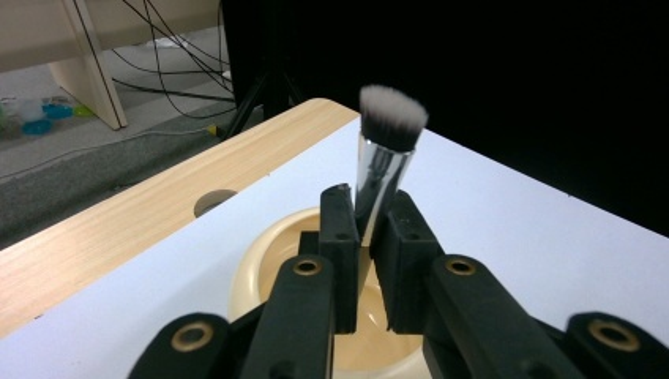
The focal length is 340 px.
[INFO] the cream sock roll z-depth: not in this picture
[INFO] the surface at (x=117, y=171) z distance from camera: 125.1 centimeters
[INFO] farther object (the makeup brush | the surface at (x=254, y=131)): the surface at (x=254, y=131)
